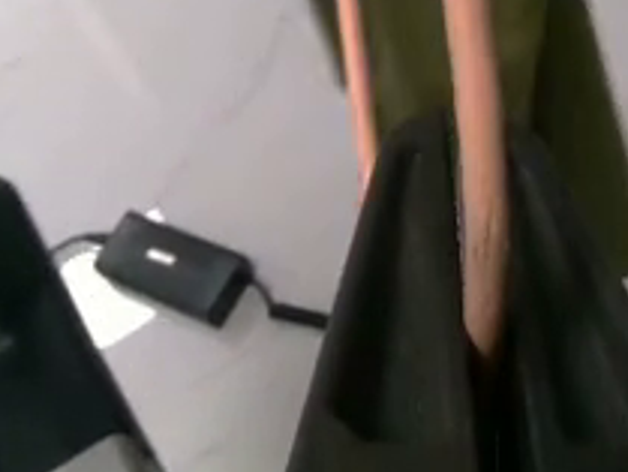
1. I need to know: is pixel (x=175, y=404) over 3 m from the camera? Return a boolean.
false
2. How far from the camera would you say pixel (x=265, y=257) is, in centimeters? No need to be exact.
134 cm
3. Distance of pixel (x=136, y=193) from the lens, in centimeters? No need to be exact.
144 cm
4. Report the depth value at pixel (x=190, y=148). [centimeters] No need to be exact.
147 cm
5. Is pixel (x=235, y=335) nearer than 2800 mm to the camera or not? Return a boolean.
true
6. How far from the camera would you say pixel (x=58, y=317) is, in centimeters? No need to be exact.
55 cm
